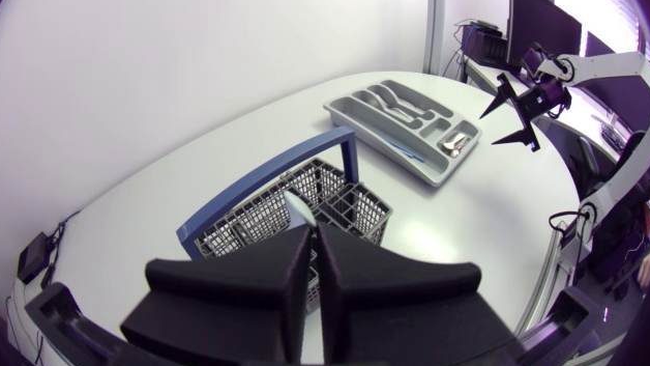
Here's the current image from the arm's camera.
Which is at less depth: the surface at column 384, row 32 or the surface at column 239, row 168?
the surface at column 239, row 168
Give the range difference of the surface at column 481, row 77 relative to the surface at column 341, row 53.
13.8 centimeters
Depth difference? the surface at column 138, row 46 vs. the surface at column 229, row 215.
8.2 centimeters
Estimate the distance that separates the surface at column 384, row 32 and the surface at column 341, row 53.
28.5 centimeters
